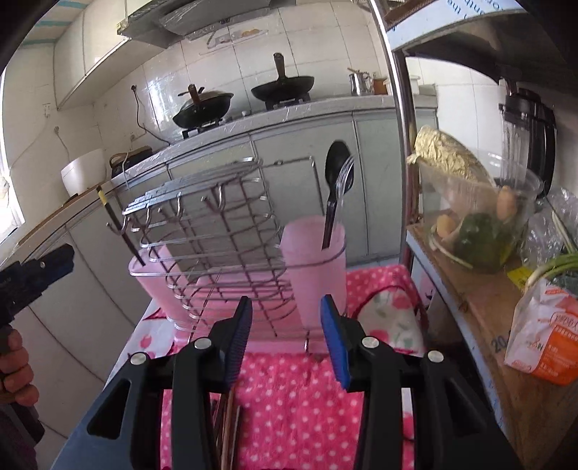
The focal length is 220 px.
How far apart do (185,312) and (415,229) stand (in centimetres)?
43.6

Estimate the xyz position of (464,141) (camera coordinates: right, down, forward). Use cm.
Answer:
(64.5, -38.1, 55.4)

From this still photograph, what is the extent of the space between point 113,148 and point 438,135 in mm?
1999

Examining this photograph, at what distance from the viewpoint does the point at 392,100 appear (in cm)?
64.7

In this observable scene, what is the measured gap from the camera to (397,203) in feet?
2.941

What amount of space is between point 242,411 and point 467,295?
345 millimetres

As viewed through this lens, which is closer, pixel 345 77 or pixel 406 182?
pixel 406 182

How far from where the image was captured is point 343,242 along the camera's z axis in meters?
0.190

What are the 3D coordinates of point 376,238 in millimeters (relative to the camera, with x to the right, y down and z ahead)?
(422, -38, 1007)

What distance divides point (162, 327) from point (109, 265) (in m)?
0.744

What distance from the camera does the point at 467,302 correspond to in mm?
228

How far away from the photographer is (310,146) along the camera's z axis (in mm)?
785

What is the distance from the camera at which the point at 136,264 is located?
246 mm

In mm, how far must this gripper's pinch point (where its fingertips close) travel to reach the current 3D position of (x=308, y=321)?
125

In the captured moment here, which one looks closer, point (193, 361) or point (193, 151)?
point (193, 361)

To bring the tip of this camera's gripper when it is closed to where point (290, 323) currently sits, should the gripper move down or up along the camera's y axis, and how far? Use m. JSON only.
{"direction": "down", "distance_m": 0.066}

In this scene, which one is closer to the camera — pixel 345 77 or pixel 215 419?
pixel 215 419

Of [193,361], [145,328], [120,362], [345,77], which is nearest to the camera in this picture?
[193,361]

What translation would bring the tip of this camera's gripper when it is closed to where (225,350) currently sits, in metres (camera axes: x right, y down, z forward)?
(-0.024, 0.002, -0.055)

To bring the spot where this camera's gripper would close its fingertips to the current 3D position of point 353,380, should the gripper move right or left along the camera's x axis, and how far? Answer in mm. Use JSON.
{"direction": "right", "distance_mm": 21}

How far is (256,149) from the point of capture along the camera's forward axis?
0.801 meters

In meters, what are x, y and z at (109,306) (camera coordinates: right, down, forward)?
(-0.828, 0.278, 0.759)

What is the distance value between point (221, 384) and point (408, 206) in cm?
46.0

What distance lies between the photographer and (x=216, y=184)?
0.490 feet

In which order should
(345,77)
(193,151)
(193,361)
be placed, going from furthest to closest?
(345,77) → (193,151) → (193,361)

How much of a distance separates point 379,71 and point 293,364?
1.539m

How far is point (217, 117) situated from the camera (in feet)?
3.158
